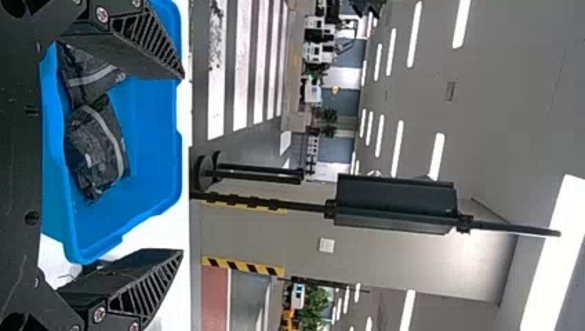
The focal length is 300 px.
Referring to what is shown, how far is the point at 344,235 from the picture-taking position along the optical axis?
8.526 feet

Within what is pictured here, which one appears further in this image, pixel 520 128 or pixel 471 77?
pixel 471 77

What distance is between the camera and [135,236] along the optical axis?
20.90 inches

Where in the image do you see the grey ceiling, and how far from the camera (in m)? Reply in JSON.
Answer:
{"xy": [518, 76], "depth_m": 2.649}

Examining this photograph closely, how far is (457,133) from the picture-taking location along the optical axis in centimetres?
374.3

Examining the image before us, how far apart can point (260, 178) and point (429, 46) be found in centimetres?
432.7

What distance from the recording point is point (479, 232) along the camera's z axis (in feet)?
8.015

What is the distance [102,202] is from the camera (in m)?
0.417

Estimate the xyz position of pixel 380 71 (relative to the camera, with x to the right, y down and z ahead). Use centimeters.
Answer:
(255.8, -274.3, 873.7)

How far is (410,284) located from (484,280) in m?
0.611

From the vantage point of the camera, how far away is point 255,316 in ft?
18.908

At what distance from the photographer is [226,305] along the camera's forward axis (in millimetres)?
3841

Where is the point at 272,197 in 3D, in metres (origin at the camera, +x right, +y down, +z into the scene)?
(-0.184, 0.305, 2.714)

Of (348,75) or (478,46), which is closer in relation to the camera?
(478,46)

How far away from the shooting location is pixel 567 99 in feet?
6.785

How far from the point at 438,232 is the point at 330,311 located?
8502 mm

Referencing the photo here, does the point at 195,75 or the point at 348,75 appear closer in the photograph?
the point at 195,75

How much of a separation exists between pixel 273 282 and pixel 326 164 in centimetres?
450.3
